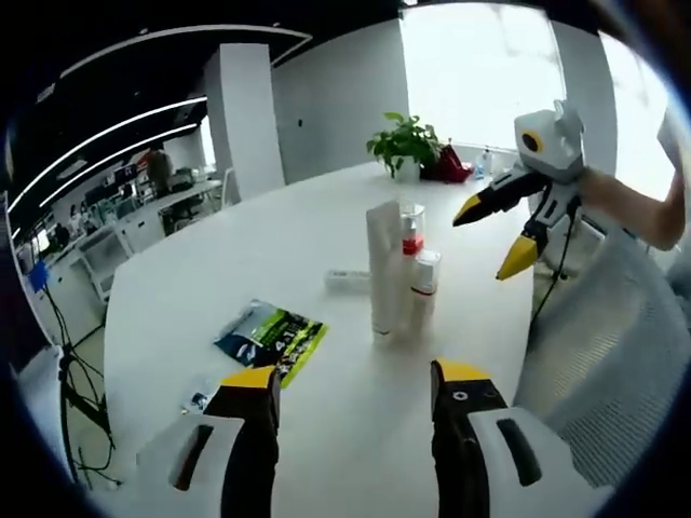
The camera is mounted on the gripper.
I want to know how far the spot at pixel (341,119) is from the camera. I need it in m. 2.623 metres.
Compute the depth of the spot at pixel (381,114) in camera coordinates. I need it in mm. 2321 millimetres.
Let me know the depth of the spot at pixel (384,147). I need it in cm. 100.8 centimetres.
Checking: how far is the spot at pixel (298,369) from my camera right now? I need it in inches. 10.4 inches.
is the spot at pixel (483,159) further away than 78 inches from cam No.
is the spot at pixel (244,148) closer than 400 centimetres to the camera Yes.
